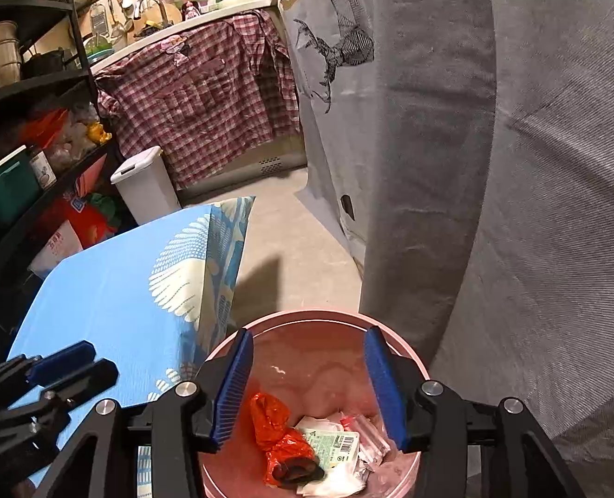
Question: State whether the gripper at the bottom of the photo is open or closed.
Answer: The gripper is open.

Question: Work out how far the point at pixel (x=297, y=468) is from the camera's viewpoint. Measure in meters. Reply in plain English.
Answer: Measured from the camera, the point at pixel (x=297, y=468) is 0.296 metres away.

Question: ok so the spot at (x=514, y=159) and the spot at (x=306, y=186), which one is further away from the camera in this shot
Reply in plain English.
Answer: Of the spot at (x=514, y=159) and the spot at (x=306, y=186), the more remote from the camera is the spot at (x=306, y=186).

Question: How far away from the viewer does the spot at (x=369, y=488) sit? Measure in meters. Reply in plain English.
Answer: From where the picture was taken, the spot at (x=369, y=488) is about 0.296 metres away.

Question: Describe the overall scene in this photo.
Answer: A black gripper with blue finger pads is positioned over a round, pinkish bin holding crumpled wrappers and other bits of trash. To the left is a surface covered with a blue patterned cloth, with cluttered black shelves behind it, and a large grey fabric cover fills the right side. In the background, a red plaid cloth hangs below a counter beside a white bin.

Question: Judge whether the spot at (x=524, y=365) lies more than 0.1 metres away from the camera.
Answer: yes

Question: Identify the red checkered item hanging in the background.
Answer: It is a plaid cloth.

